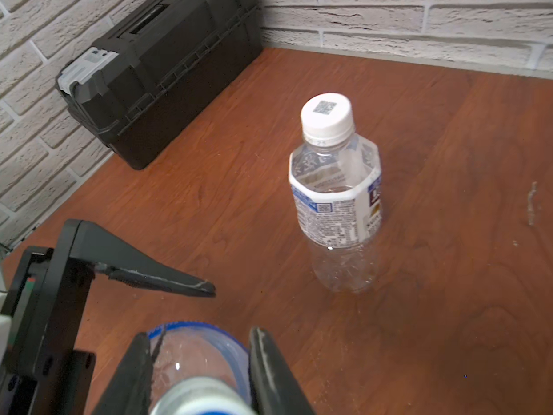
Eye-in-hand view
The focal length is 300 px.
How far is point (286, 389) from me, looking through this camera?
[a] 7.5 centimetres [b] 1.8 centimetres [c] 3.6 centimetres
a
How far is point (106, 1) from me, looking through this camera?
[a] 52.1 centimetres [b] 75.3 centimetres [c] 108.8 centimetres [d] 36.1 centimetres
a
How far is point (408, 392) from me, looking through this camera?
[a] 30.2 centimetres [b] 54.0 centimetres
a
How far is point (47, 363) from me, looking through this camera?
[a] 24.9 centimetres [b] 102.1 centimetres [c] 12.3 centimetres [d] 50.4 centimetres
c
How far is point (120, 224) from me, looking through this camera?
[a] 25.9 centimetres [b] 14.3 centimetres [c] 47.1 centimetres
c
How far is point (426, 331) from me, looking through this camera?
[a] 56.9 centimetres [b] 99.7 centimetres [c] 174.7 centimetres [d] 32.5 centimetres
d
